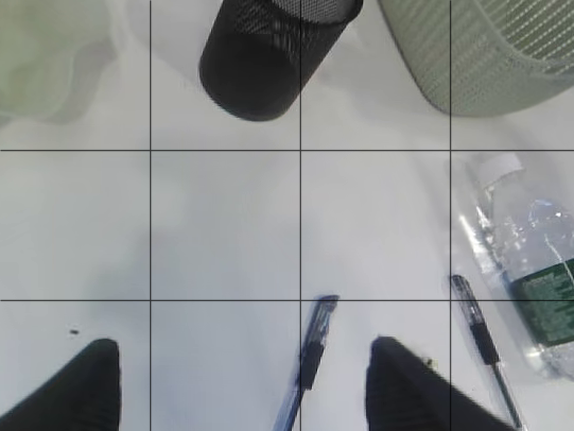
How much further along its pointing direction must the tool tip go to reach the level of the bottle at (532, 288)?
It's 24.6 centimeters.
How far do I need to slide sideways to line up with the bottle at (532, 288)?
Around 21.3 centimeters to the right.
